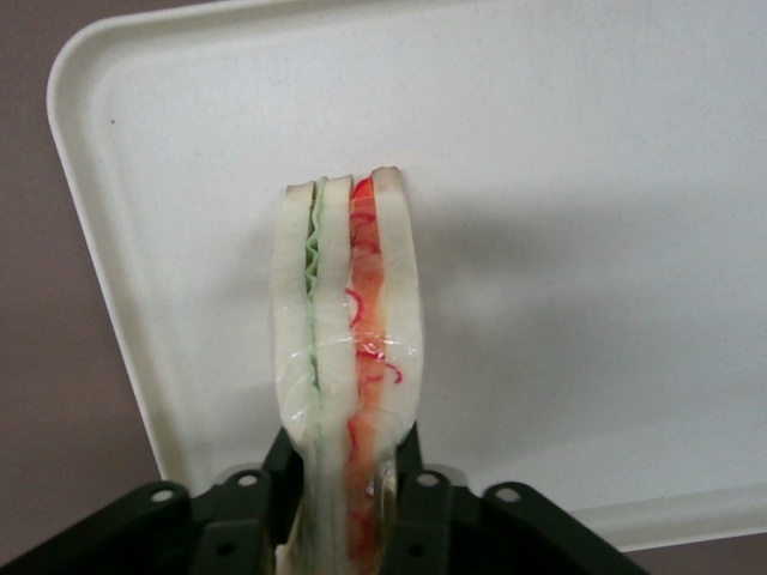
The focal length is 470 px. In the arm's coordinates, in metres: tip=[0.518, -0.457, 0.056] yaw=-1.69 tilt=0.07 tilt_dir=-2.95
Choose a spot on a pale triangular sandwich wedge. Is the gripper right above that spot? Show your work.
Pale triangular sandwich wedge: pixel (346, 359)
Going straight down, the gripper lands at: (352, 442)
Gap right in the picture ≈ 0.000 m
Gap up in the picture ≈ 0.038 m
Picture right, in the arm's axes = (cos(yaw), sin(yaw)) = (cos(-1.69), sin(-1.69)) = (-0.119, -0.993)
Picture up, in the arm's axes = (-sin(yaw), cos(yaw)) = (0.993, -0.119)
Move = gap right · picture right + gap up · picture up = 0.000 · (-0.119, -0.993) + 0.038 · (0.993, -0.119) = (0.038, -0.005) m
Goal = tip + move = (0.518, -0.457) + (0.038, -0.005) = (0.556, -0.462) m
Distance to move = √(0.038² + (-0.005)²) = 0.038 m
Lined up (within 0.02 m)? 0.038 ≥ 0.02, so no
